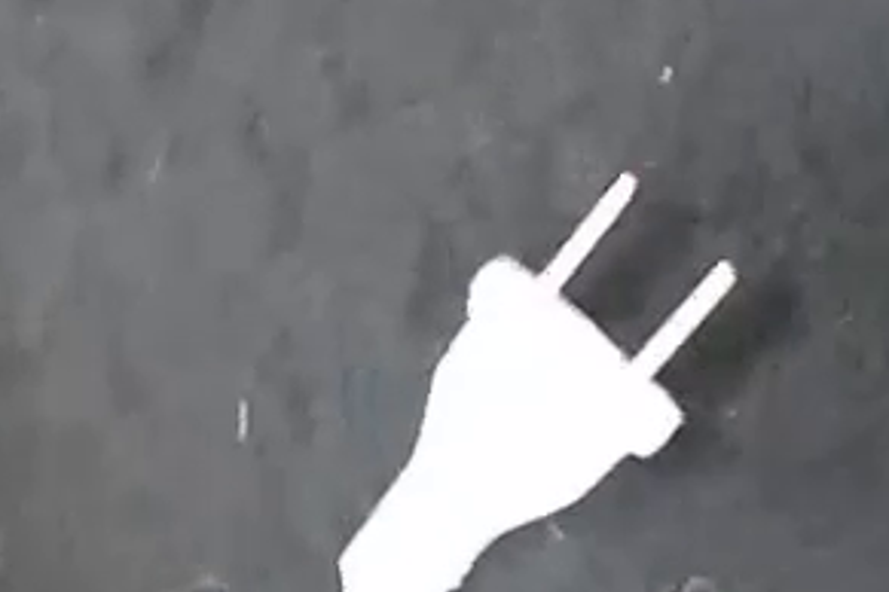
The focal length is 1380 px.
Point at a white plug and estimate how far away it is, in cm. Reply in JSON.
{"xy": [539, 404], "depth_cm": 14.6}
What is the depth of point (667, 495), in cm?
14.8
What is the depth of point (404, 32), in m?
0.148
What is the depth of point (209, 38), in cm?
15.4
